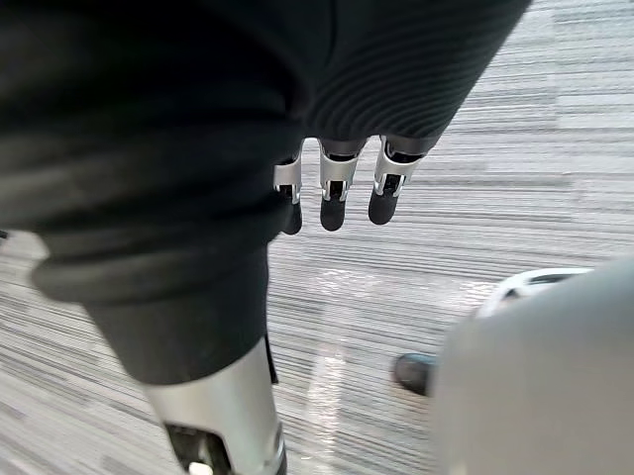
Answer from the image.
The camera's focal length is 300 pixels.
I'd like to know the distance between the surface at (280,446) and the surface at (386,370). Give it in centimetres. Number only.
48.8
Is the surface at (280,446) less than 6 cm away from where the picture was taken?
no
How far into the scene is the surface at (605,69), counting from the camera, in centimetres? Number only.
51.6
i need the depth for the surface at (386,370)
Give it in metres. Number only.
0.515
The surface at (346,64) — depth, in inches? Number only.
2.4
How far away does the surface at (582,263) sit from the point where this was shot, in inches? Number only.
18.3
